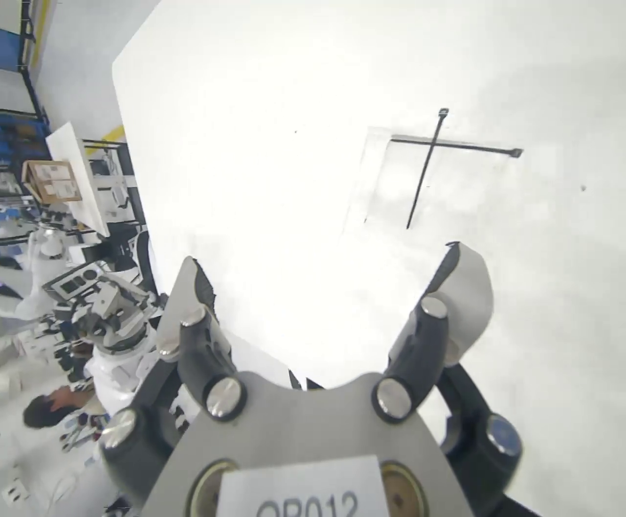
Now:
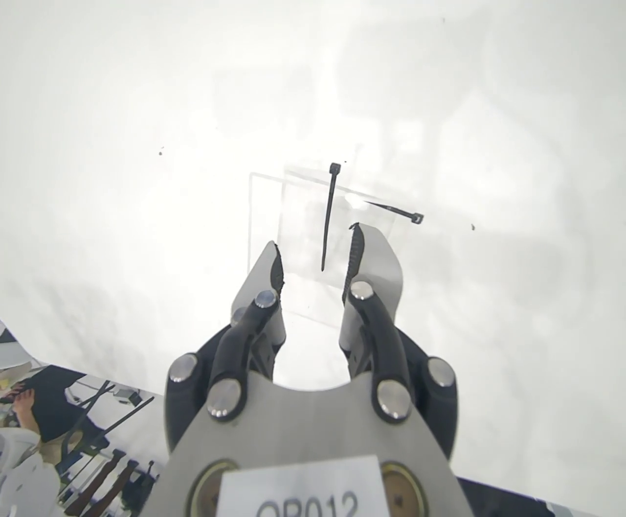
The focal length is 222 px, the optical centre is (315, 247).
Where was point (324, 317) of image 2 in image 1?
[401, 276]
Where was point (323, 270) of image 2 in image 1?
[408, 228]
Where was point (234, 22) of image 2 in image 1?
[372, 24]
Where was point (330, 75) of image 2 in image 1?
[444, 51]
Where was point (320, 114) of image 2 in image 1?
[430, 84]
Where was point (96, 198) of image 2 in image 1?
[241, 165]
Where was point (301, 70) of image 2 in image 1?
[419, 50]
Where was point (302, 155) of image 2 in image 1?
[408, 121]
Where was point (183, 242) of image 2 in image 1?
[292, 200]
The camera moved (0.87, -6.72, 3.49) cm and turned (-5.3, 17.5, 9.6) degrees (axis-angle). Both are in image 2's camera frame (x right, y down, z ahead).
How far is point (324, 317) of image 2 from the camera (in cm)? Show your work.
In image 1: (401, 276)
Lens distortion: small
With the camera's turn undone = (401, 276) rotated by (5.3, -17.5, -9.6) degrees = (331, 246)
Parallax in y = 246 - 317 = -71 px
Pixels from centre = 246 - 247 = -1 px
Depth = (focal length × move down - pixels from centre × move ahead) / parallax = (222 × (-6.72) - (-1) × 3.49) / (-71) = (-1491.84 - (-3.49)) / (-71) = -1488.35 / (-71) = 21.0 cm
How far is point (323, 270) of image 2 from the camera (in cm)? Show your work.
In image 1: (408, 228)
Lens distortion: small
With the camera's turn undone = (408, 228) rotated by (5.3, -17.5, -9.6) degrees = (331, 200)
Parallax in y = 200 - 270 = -70 px
Pixels from centre = 200 - 247 = -47 px
Depth = (focal length × move down - pixels from centre × move ahead) / parallax = (222 × (-6.72) - (-47) × 3.49) / (-70) = (-1491.84 - (-164.03)) / (-70) = -1327.81 / (-70) = 19.0 cm
